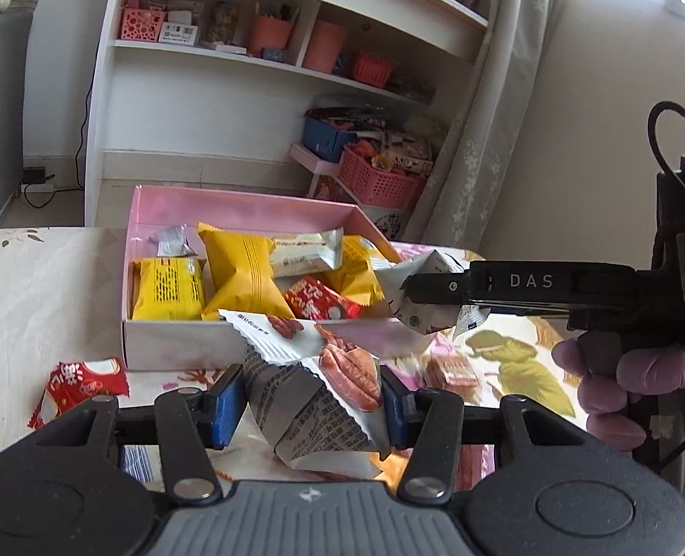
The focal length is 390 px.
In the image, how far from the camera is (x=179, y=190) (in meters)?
0.362

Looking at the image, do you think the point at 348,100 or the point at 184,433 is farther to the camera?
the point at 348,100

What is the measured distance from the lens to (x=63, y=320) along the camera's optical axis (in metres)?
0.235

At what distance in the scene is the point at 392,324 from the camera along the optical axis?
299 millimetres

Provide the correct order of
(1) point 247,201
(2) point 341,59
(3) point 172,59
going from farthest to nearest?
(2) point 341,59 > (3) point 172,59 > (1) point 247,201

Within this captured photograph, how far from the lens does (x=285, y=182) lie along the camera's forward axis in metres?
1.342

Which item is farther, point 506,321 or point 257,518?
point 506,321

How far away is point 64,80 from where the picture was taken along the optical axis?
29.70 inches

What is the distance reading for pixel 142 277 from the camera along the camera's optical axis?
276mm

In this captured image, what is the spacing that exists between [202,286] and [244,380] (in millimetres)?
189

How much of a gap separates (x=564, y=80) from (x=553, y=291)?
1.022 meters

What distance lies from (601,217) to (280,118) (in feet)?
3.274

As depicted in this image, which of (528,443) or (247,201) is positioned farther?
(247,201)

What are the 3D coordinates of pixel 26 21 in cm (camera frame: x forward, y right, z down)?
(54.1, -72.5, -62.1)

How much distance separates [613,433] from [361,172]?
969mm

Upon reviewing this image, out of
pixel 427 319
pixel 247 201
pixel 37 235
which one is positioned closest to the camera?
pixel 427 319

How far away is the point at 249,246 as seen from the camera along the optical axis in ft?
1.045

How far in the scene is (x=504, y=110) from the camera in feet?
2.869

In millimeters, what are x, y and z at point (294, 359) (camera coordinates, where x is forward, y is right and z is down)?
(125, -15, 26)

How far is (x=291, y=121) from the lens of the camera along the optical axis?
1.223m

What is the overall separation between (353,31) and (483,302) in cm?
118.4

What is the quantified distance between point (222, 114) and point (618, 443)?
1.231m

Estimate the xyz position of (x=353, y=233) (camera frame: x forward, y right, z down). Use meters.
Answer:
(0.454, 0.013, -0.051)
